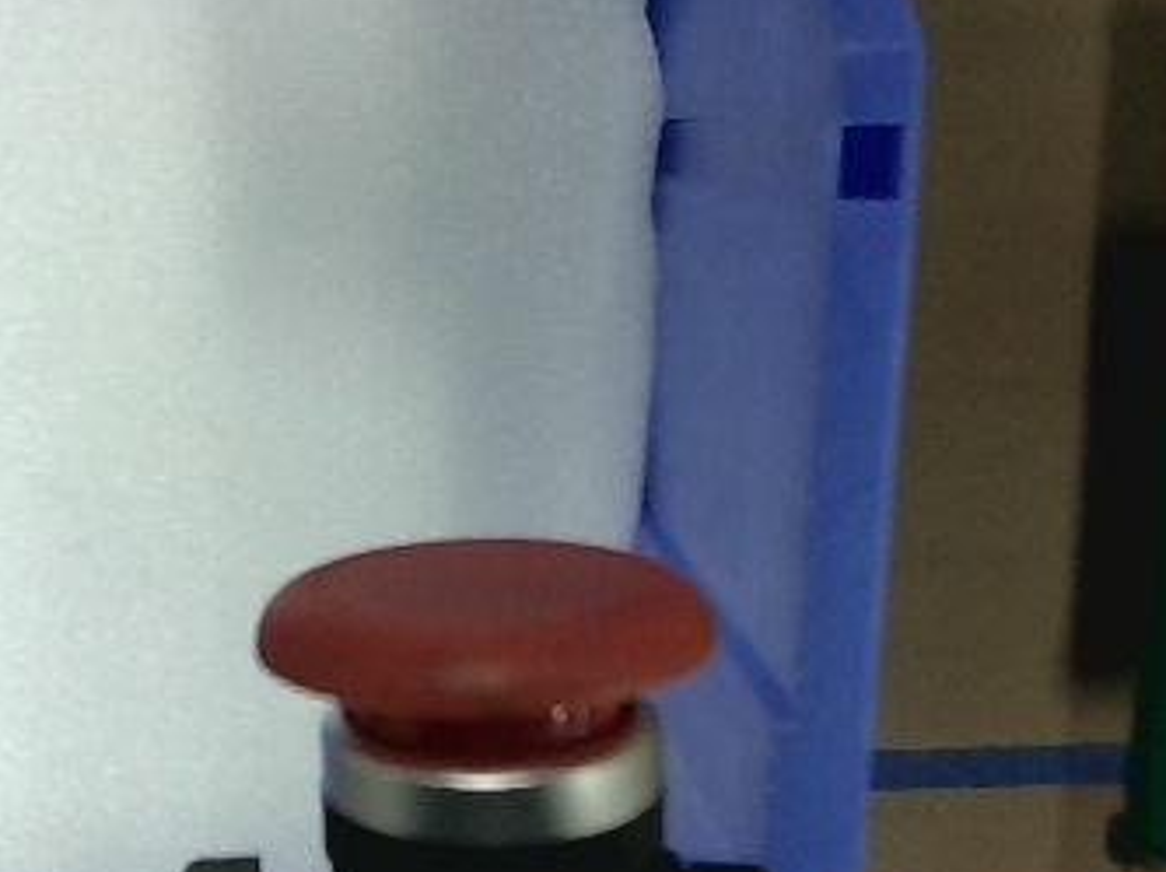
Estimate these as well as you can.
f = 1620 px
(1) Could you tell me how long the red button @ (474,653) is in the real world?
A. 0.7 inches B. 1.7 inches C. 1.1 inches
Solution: B
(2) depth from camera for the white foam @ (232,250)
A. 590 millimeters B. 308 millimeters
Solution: B
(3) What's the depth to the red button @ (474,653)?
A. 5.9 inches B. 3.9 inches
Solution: A
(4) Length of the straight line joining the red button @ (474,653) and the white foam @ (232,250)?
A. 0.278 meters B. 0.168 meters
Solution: B
